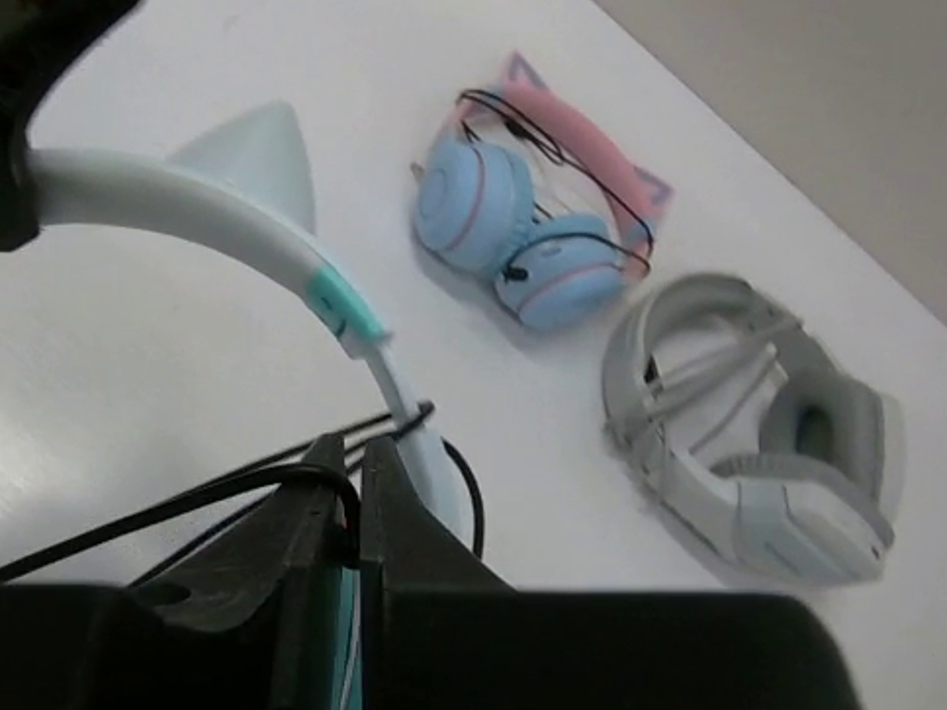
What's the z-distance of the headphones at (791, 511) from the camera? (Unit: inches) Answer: Around 17.6 inches
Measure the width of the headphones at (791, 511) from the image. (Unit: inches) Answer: Around 8.4 inches
